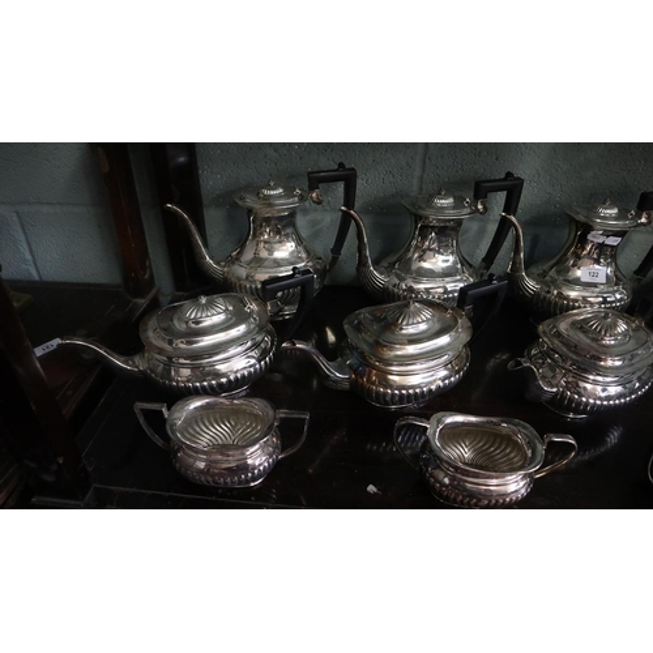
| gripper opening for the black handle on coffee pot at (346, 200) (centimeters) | 5.0 |
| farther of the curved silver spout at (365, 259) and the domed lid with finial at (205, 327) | curved silver spout |
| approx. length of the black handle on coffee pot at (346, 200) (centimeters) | 12.1 |
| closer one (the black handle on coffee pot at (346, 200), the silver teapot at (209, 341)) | silver teapot |
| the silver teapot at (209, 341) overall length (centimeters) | 25.8 |
